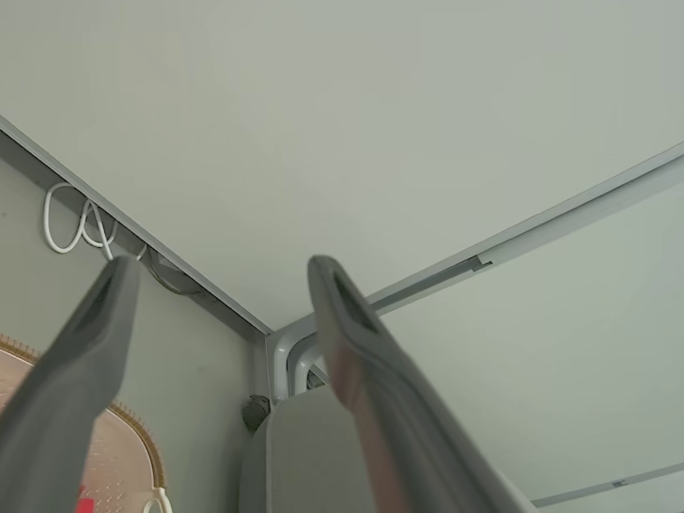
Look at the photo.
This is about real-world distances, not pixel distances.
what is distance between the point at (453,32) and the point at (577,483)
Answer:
145.1 cm.
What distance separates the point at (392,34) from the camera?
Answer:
58.7 cm.
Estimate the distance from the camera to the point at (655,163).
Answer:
79.2 cm.
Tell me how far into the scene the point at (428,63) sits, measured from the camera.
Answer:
62.1 cm.
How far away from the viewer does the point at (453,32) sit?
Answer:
59.8 cm.
